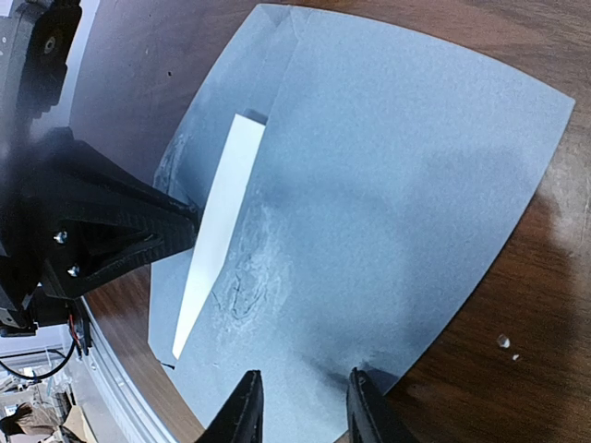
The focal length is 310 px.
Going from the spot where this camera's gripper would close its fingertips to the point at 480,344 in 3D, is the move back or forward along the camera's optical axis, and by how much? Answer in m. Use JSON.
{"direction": "back", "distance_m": 0.021}

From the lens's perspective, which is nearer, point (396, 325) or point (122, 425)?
point (396, 325)

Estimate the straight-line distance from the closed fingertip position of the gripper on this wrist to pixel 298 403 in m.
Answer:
0.025

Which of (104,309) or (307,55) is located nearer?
(307,55)

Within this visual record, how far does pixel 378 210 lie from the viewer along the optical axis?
0.296 feet

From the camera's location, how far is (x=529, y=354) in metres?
0.063

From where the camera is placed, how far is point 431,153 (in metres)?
0.080

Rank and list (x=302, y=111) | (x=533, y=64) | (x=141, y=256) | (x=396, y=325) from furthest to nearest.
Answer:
(x=141, y=256)
(x=302, y=111)
(x=396, y=325)
(x=533, y=64)

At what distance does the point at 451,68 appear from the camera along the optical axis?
0.246 ft

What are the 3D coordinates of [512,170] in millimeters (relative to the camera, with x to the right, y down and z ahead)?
(54, -12, 66)

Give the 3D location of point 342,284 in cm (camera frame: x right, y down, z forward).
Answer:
(1.3, 2.1, 9.8)

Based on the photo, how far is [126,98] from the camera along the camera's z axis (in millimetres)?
226

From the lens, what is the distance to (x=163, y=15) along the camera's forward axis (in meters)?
0.191

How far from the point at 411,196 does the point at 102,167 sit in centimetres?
13.3

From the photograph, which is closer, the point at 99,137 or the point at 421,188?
the point at 421,188

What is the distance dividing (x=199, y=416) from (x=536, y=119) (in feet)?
0.710

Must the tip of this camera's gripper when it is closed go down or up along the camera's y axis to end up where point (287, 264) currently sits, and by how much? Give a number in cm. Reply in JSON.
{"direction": "up", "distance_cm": 3.8}

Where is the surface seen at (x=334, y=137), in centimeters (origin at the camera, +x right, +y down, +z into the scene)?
(1.1, -2.7, 9.9)

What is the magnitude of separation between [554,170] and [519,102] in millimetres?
20

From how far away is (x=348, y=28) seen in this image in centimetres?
9.5

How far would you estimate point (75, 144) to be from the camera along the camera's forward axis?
0.128m

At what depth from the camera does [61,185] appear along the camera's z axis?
10.3 cm

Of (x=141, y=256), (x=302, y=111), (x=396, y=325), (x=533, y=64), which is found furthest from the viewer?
(x=141, y=256)

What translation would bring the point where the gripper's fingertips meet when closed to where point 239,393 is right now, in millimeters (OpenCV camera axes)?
(-18, -6, -16)

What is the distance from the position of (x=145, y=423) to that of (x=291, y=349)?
0.232m

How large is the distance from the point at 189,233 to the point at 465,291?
4.49 inches

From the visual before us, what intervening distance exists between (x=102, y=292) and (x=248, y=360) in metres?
0.228
